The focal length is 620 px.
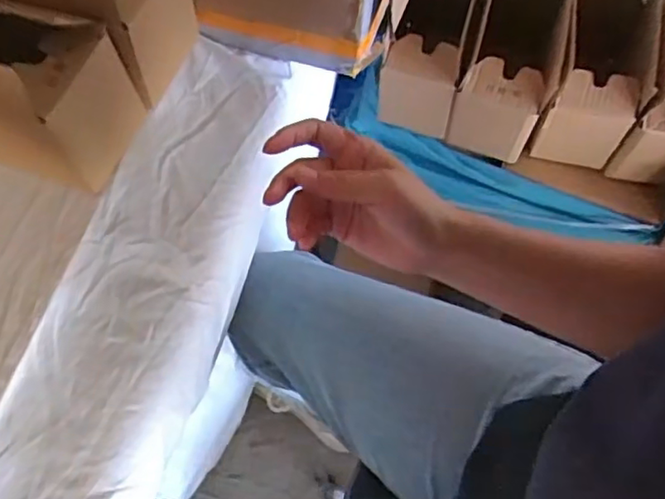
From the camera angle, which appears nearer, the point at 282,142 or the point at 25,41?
the point at 282,142

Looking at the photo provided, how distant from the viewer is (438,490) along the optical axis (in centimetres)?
56.3

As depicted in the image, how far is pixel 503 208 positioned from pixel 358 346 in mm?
348

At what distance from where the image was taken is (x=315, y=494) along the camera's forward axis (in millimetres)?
1052

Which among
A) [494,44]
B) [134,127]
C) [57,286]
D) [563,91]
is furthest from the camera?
[494,44]

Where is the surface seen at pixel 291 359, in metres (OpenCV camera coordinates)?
(-0.044, 0.118, 0.664)

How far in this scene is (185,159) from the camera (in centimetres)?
55.1

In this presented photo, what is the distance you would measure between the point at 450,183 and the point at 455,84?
0.547 feet

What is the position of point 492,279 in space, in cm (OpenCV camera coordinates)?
(10.6, 2.0, 42.3)

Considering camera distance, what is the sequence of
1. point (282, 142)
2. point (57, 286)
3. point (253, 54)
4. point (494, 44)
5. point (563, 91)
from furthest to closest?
1. point (494, 44)
2. point (563, 91)
3. point (253, 54)
4. point (57, 286)
5. point (282, 142)

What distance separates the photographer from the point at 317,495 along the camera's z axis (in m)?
1.050

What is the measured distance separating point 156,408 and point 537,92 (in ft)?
1.757

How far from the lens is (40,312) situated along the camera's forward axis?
18.85 inches

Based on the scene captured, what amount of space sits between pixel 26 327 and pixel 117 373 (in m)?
0.081

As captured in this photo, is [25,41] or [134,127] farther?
[134,127]

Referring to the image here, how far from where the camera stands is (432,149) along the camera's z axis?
2.796 ft

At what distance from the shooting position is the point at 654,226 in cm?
81.3

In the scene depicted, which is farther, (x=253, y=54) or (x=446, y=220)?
(x=253, y=54)

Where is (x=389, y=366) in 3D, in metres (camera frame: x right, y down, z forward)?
(0.055, 0.114, 0.607)

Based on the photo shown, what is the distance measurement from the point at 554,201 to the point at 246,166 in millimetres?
461

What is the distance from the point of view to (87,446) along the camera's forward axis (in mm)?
449

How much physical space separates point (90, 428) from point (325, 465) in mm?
682

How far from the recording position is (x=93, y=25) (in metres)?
0.435
